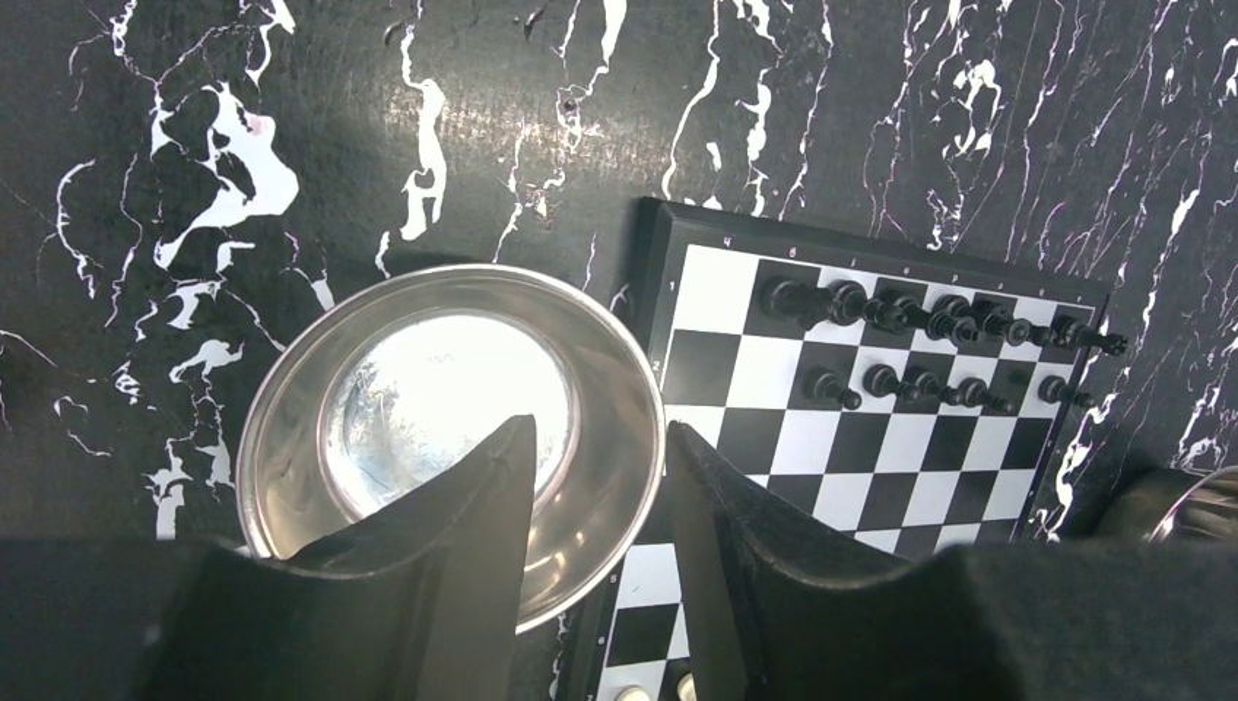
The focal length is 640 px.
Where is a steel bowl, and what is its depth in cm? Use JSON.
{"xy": [466, 346], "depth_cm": 23.2}
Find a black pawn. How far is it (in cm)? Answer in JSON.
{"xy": [822, 387], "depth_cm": 28.2}
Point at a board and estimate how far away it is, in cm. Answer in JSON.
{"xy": [913, 473], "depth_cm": 32.4}
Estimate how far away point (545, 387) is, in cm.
24.4
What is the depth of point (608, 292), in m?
0.251
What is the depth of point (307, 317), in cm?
21.4
